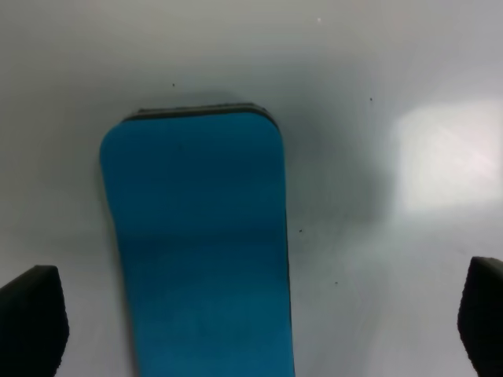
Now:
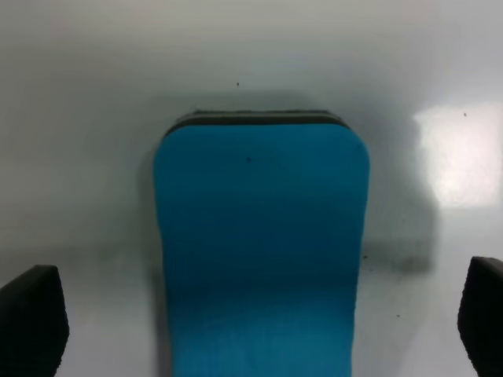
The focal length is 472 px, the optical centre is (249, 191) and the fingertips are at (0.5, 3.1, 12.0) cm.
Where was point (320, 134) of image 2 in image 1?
[243, 124]
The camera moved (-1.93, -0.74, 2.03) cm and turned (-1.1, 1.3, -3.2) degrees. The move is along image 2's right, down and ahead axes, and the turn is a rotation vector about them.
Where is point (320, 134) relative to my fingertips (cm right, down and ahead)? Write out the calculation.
Same point in image 1: (243, 124)
Lens distortion: small
With the camera's turn undone = (243, 124) rotated by (1.1, -1.3, 3.2) degrees = (236, 114)
Shift in x = 236 - 320 = -84 px
Pixels from centre = 236 - 249 = -13 px
Depth = (focal length * move right - pixels from centre * move ahead) / shift = (472 * (-1.93) - (-13) * 2.03) / (-84) = (-910.96 - (-26.39)) / (-84) = -884.57 / (-84) = 10.5 cm
Right of the camera = (x - centre x) * depth / focal length = (320 - 249) * 10.5 / 472 = 1.6 cm
Down from the camera = (y - centre y) * depth / focal length = (134 - 191) * 10.5 / 472 = -1.3 cm
Offset = (right, down, depth) - fingertips = (1.6, -1.3, 10.5) - (0.5, 3.1, 12.0) = (1.1, -4.4, -1.5) cm
Is that point where the fingertips would close? no
